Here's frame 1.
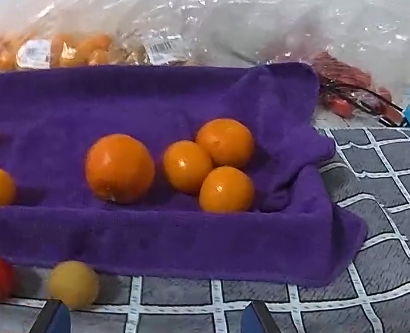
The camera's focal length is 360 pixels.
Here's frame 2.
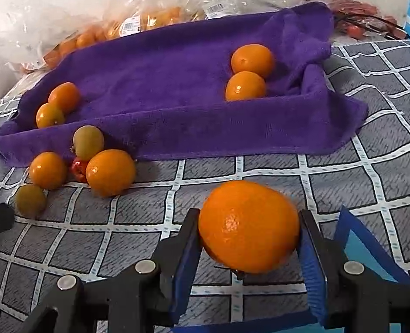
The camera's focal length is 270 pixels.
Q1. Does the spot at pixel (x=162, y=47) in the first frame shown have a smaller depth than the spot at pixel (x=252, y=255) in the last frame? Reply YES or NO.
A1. NO

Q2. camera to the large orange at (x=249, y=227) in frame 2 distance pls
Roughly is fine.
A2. ~9 centimetres

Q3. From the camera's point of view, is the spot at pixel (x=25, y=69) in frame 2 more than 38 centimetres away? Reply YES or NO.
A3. YES

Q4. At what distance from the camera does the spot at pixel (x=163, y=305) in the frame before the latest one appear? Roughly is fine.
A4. ~17 centimetres

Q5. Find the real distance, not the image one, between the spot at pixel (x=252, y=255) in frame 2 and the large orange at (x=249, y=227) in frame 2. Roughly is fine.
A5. ~1 centimetre

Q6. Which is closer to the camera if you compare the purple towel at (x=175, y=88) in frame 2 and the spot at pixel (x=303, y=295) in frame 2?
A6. The spot at pixel (x=303, y=295) in frame 2

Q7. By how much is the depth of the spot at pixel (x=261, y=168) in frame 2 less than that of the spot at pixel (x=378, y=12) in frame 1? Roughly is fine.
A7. 25 centimetres

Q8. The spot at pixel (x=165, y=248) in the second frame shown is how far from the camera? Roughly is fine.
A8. ~9 centimetres

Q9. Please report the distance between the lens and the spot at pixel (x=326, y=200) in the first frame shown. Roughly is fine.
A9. ~19 centimetres

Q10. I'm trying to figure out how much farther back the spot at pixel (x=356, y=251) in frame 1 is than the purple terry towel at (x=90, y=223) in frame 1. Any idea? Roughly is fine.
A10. ~4 centimetres

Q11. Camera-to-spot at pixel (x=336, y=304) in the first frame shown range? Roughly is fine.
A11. ~18 centimetres

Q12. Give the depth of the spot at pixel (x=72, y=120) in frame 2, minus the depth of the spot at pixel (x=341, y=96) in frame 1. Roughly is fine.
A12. -10 centimetres

